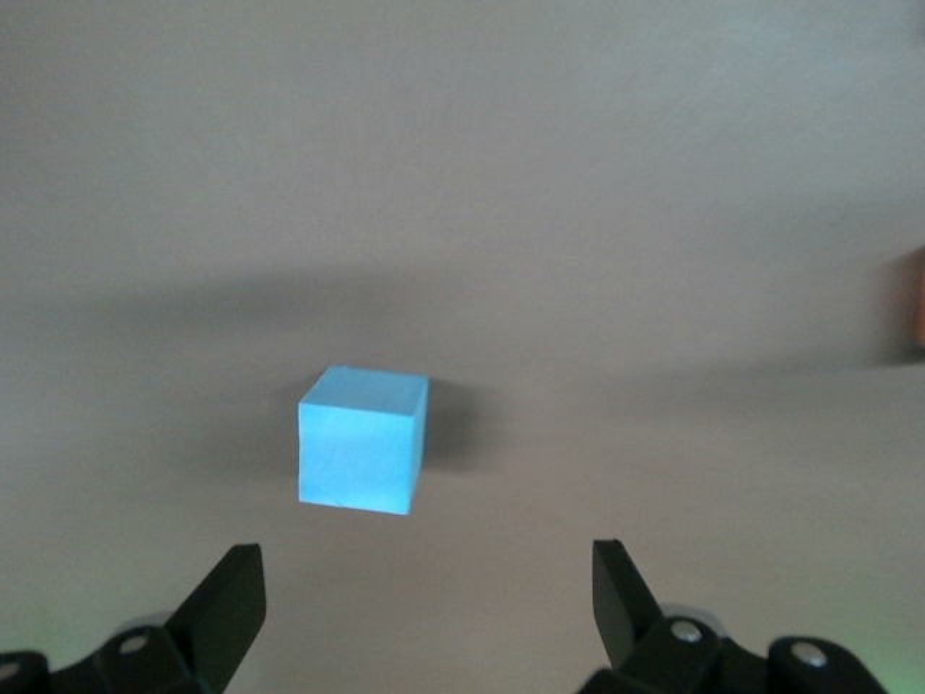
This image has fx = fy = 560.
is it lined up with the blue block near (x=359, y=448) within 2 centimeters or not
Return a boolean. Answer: False
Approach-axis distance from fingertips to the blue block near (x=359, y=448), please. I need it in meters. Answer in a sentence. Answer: For the fingertips to be even with the blue block near (x=359, y=448), the arm must advance 0.111 meters.
